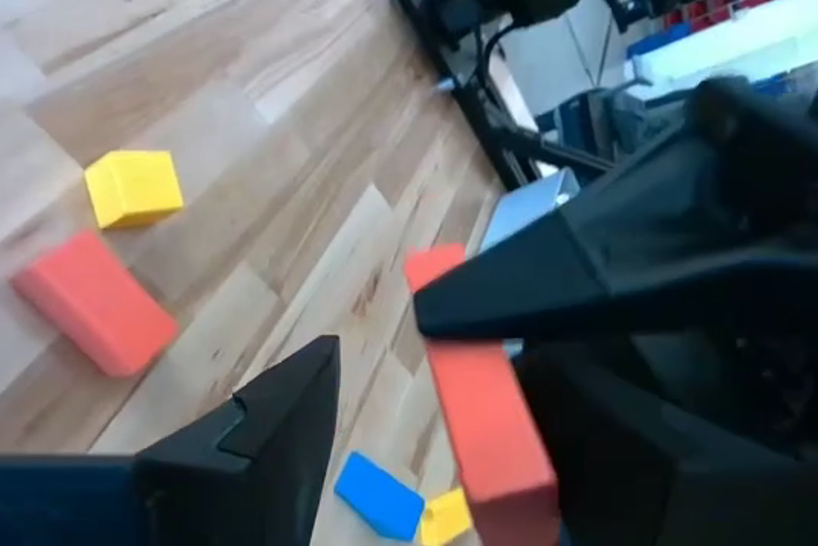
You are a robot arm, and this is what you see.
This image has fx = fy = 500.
<question>In screen terms, is the yellow cube at (132, 179) up or down from the red block at (77, 283)?
a. up
b. down</question>
<answer>a</answer>
<question>Is the yellow cube at (132, 179) less broad than 2.8 cm?
a. Yes
b. No</question>
<answer>b</answer>
<question>Based on the photo, is the red block at (77, 283) narrow enough to grip with fingers that open to 5 cm?
a. Yes
b. No</question>
<answer>a</answer>
